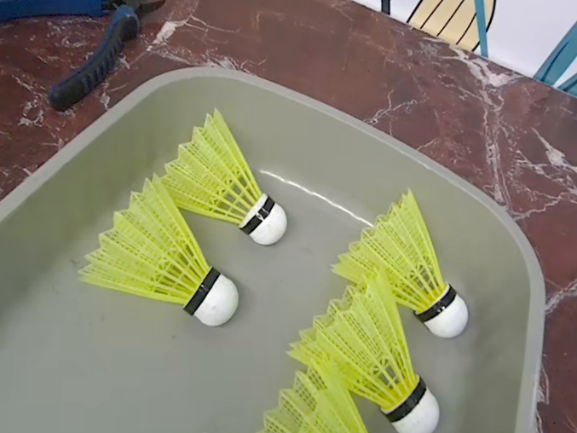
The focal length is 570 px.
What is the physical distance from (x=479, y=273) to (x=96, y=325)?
0.223m

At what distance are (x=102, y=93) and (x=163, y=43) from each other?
0.078 m

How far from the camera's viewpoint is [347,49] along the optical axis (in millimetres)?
515

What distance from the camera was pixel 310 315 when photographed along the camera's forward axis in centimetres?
34.2

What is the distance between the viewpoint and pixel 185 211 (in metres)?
0.367

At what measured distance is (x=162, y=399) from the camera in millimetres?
298

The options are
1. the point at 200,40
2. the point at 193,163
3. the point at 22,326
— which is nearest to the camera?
the point at 22,326

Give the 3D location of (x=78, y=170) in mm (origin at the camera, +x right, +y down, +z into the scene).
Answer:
(-113, -24, 309)

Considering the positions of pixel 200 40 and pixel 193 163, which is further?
pixel 200 40

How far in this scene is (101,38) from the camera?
1.498 ft

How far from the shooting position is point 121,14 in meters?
0.447

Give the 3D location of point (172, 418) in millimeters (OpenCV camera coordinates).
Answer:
(-57, 92, 293)

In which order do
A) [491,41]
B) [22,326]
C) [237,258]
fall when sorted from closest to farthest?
1. [22,326]
2. [237,258]
3. [491,41]

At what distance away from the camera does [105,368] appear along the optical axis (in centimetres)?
30.1

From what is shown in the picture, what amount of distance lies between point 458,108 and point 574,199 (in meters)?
0.117

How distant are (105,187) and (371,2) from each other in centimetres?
38.4

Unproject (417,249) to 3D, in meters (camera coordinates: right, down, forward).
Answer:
(0.073, 0.016, 0.329)

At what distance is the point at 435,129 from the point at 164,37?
238mm

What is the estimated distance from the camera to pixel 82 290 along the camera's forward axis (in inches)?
12.69

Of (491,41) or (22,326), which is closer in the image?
(22,326)

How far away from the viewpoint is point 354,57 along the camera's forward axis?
0.510 metres

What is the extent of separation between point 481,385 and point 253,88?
211mm

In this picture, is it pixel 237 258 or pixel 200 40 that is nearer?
pixel 237 258
